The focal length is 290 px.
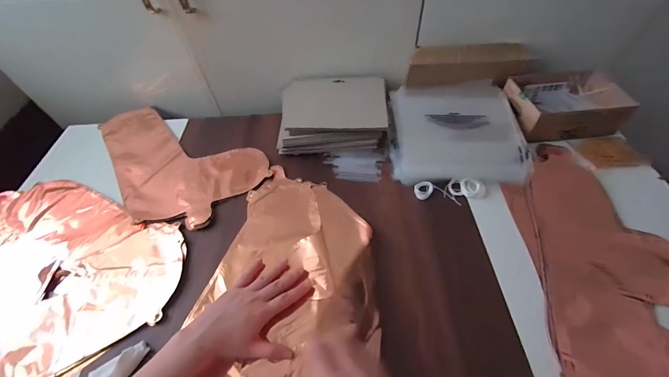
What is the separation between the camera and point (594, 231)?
45.5 cm

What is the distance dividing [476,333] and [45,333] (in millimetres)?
579

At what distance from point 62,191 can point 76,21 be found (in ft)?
1.865

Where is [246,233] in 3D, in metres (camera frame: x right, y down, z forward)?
(-0.147, 0.076, 0.484)

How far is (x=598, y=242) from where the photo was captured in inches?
17.50

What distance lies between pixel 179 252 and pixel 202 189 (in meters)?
0.126

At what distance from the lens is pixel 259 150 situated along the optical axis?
59.2 centimetres

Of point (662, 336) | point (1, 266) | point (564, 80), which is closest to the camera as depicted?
point (662, 336)

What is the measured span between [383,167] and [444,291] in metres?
0.238

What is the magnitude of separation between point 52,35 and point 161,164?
1.889 feet

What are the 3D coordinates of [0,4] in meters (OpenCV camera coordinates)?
(-0.789, -0.434, 0.682)

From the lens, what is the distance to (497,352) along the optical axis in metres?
0.361

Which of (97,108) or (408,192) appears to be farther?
(97,108)

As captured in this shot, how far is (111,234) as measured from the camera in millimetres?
492

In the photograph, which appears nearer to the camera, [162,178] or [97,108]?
[162,178]

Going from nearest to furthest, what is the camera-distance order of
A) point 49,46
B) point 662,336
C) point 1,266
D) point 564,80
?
point 662,336
point 1,266
point 564,80
point 49,46

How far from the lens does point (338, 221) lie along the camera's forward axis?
486mm

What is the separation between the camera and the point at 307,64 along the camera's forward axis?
0.636 meters

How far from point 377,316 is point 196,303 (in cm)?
25.7

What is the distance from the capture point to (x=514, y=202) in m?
0.480

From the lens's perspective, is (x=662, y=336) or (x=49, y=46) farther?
(x=49, y=46)

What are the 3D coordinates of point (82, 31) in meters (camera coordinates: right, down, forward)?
(-0.715, -0.445, 0.820)

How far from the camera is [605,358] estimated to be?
353 mm
